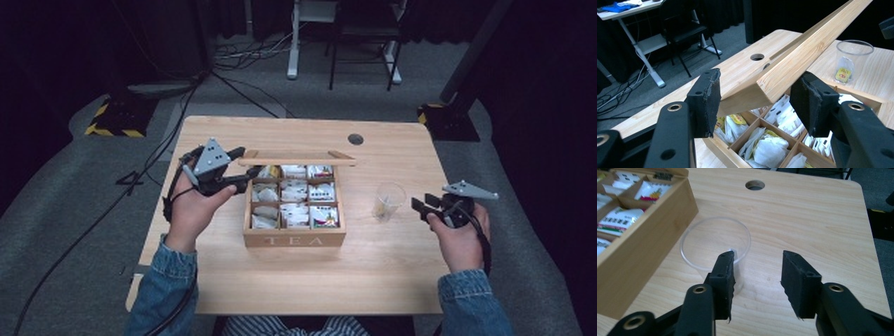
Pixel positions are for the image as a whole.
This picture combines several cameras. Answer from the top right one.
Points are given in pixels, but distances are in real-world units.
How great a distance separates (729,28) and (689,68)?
1.265 metres

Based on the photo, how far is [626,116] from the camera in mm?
1337

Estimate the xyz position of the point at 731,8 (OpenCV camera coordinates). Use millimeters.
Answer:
(-251, -1313, 2636)

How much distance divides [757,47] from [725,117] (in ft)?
1.267

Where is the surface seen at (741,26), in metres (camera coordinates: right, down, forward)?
(-0.071, -1.023, 2.713)

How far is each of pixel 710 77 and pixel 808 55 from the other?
0.061 meters

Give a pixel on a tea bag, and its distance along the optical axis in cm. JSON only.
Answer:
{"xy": [843, 71], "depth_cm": 35.9}

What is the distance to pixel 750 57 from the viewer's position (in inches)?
21.43

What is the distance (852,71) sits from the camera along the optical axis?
34.7 cm

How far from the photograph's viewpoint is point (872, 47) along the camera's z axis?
0.325 metres

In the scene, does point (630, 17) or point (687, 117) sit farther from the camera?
point (630, 17)

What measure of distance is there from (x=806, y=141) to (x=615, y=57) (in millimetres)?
2119

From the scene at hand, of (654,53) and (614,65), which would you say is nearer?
(614,65)

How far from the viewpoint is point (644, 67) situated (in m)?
1.889

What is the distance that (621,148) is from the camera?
61 millimetres

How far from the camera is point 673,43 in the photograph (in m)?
1.488

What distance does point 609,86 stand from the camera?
1.732 meters

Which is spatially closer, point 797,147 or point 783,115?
point 797,147
